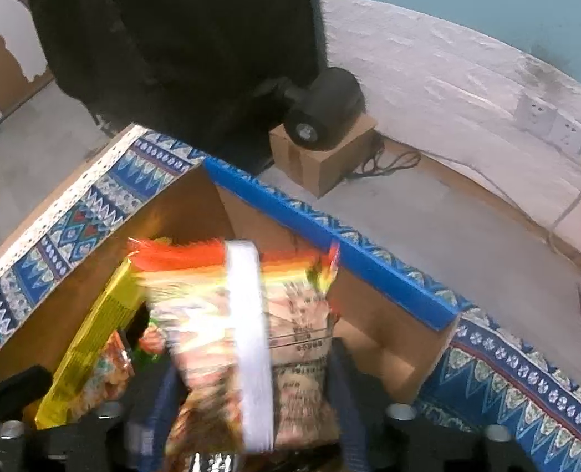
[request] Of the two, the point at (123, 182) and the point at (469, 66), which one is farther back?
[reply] The point at (469, 66).
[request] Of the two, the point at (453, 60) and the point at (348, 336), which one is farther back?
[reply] The point at (453, 60).
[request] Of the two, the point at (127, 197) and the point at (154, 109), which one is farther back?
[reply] The point at (154, 109).
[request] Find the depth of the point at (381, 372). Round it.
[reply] 0.26 meters.
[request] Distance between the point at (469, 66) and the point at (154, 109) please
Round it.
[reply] 0.65 meters.
